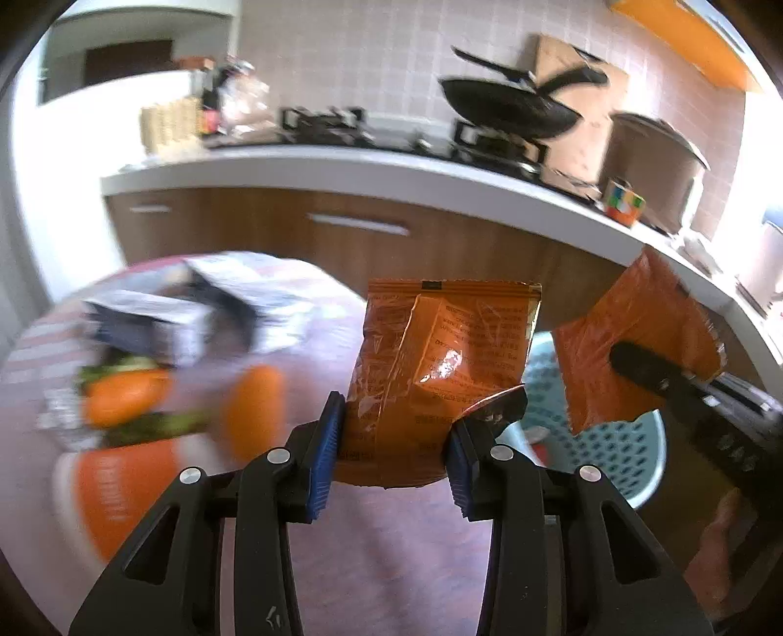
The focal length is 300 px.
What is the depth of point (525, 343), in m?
0.112
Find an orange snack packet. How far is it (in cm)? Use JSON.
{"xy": [430, 372], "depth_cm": 10.5}
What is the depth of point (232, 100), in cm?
63.9
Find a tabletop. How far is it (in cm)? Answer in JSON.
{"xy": [381, 552], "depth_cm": 13.9}
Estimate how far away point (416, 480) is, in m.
0.101
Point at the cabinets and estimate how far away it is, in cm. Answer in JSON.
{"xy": [440, 244], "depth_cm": 41.8}
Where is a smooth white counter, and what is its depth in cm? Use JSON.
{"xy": [342, 166], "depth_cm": 35.6}
